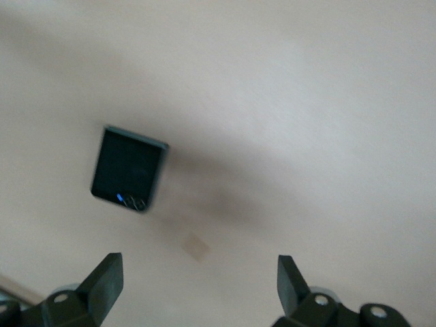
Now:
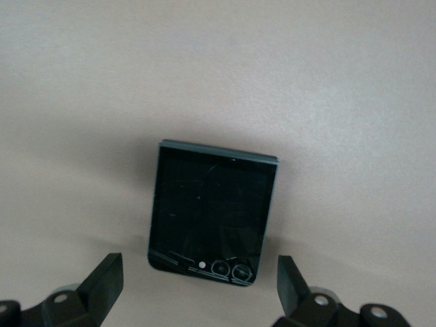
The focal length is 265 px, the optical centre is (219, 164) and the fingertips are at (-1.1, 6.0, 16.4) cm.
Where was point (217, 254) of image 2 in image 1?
[128, 191]
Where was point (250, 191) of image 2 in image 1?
[148, 160]
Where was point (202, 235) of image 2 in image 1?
[121, 180]
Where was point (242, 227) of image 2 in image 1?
[142, 179]
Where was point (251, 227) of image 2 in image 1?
[146, 180]
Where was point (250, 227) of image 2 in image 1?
[146, 179]
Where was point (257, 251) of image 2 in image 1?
[148, 193]
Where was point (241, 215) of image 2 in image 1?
[142, 173]
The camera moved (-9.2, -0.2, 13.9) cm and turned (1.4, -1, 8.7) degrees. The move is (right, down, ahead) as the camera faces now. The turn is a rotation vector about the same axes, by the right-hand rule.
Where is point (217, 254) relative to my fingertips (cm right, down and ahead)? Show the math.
Same point in image 1: (128, 191)
Lens distortion: small
Corrected for the turn = (128, 191) rotated by (-1.4, 1, -8.7) degrees = (138, 210)
Shift in x = 138 - 217 = -79 px
Pixels from centre = 138 - 219 = -81 px
Depth = (focal length * move right - pixels from centre * move ahead) / shift = (265 * (-9.2) - (-81) * 13.9) / (-79) = (-2438 - (-1125.9)) / (-79) = -1312.1 / (-79) = 16.6 cm
Right of the camera = (x - centre x) * depth / focal length = (217 - 219) * 16.6 / 265 = -0.1 cm
Down from the camera = (y - centre y) * depth / focal length = (254 - 164) * 16.6 / 265 = 5.6 cm
From the fingertips = (right, down, depth) - fingertips = (-0.1, 5.6, 16.6) - (-1.1, 6.0, 16.4) = (1.0, -0.4, 0.2) cm
If I closed now, would that point be between the fingertips? yes
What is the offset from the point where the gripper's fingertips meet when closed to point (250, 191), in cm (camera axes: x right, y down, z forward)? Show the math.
Same point in image 1: (148, 160)
Lens distortion: small
Corrected for the turn = (148, 160) rotated by (-1.4, 1, -8.7) degrees = (154, 177)
Shift in x = 154 - 250 = -96 px
Pixels from centre = 154 - 219 = -65 px
Depth = (focal length * move right - pixels from centre * move ahead) / shift = (265 * (-9.2) - (-65) * 13.9) / (-96) = (-2438 - (-903.5)) / (-96) = -1534.5 / (-96) = 16.0 cm
Right of the camera = (x - centre x) * depth / focal length = (250 - 219) * 16.0 / 265 = 1.9 cm
Down from the camera = (y - centre y) * depth / focal length = (191 - 164) * 16.0 / 265 = 1.6 cm
From the fingertips = (right, down, depth) - fingertips = (1.9, 1.6, 16.0) - (-1.1, 6.0, 16.4) = (3.0, -4.4, -0.4) cm
If I closed now, would that point be between the fingertips? no
